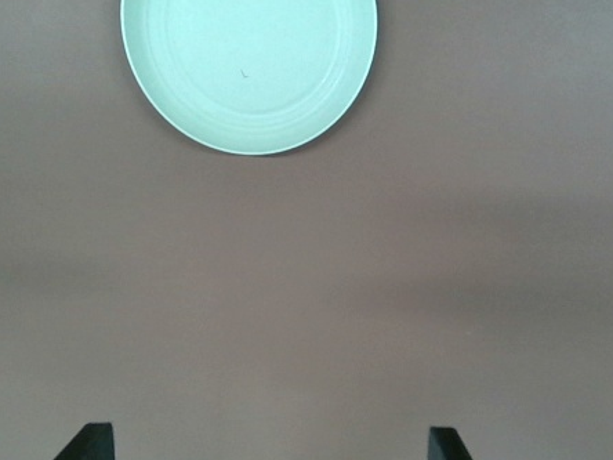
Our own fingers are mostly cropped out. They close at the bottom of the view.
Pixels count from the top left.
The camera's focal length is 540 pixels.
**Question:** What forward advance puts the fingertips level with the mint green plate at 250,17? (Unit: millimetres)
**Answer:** Around 355 millimetres.

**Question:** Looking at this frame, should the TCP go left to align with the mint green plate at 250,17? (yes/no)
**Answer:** Yes.

